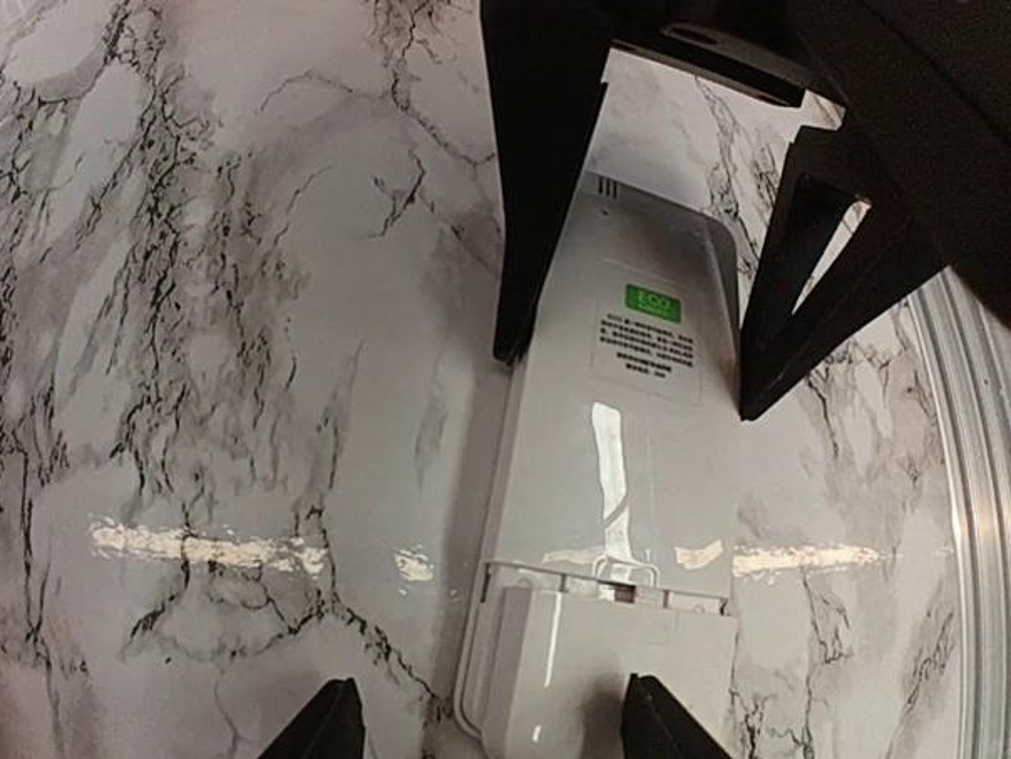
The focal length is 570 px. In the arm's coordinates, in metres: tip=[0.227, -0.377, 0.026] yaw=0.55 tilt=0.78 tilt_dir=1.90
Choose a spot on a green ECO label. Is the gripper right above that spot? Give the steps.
Green ECO label: at (651, 302)
Where the gripper would land: (491, 707)
Offset right in the picture ≈ 0.040 m
Offset up in the picture ≈ 0.086 m
Picture right, in the arm's axes = (cos(yaw), sin(yaw)) = (cos(0.55), sin(0.55)) = (0.853, 0.523)
Picture up, in the arm's axes = (-sin(yaw), cos(yaw)) = (-0.523, 0.853)
Move = offset right * picture right + offset up * picture up = 0.040 * (0.853, 0.523) + 0.086 * (-0.523, 0.853) = (-0.011, 0.094) m
Target = tip + move = (0.227, -0.377) + (-0.011, 0.094) = (0.216, -0.283) m
Length of the move = sqrt((-0.011)^2 + 0.094^2) = 0.095 m
Lined up (within 0.02 m)? 0.095 >= 0.02, so no
